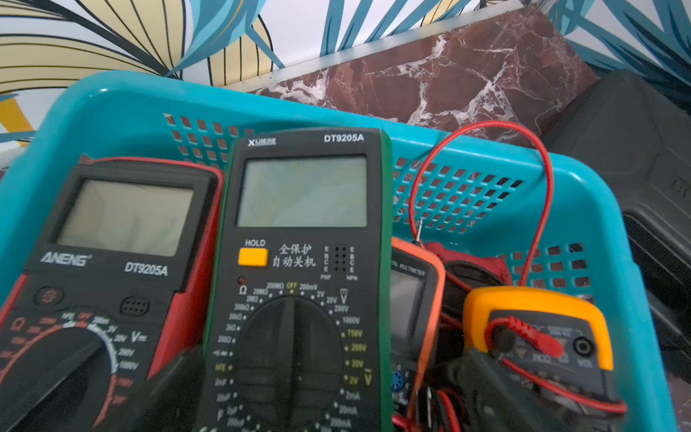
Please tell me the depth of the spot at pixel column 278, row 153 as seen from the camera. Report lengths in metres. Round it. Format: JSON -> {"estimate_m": 0.13}
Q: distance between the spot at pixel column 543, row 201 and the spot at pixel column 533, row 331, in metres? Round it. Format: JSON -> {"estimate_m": 0.10}
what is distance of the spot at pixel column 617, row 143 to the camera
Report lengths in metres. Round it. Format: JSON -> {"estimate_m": 0.26}
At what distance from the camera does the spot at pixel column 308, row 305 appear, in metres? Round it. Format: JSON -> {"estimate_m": 0.11}
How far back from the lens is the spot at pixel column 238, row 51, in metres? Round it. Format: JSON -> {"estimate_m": 0.28}
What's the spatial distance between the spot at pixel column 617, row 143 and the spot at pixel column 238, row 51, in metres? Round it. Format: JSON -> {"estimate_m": 0.38}
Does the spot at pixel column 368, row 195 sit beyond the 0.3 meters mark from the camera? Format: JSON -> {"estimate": false}
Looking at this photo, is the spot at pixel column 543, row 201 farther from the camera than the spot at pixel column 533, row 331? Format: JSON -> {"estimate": true}
